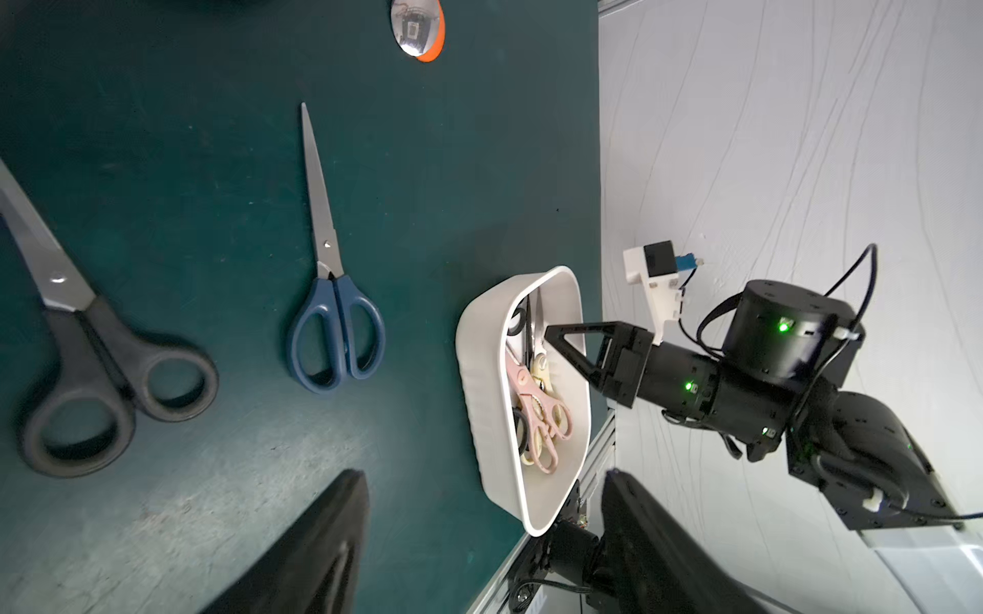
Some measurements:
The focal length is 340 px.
* **lateral correction for the pink shears at (x=526, y=396) (cm; count right as positive):** 4.5
* **approach-axis distance from fingertips to the pink shears at (x=526, y=396) (cm):** 23.7
